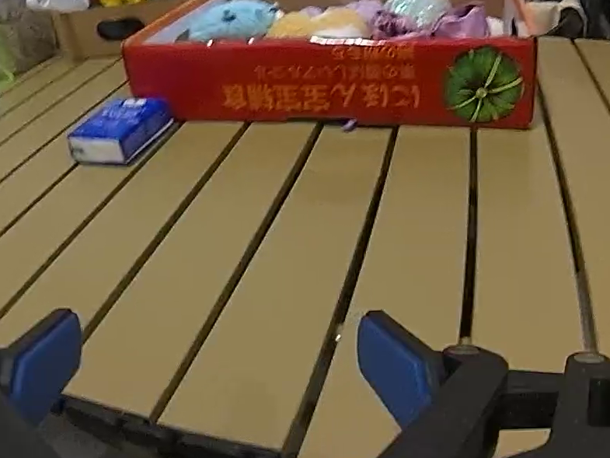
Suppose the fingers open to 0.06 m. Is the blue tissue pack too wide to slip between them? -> Yes
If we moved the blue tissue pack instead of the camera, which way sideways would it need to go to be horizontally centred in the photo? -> Right
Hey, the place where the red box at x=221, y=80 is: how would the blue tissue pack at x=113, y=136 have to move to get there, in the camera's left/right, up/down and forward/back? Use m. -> Right 0.080 m / up 0.046 m / forward 0.024 m
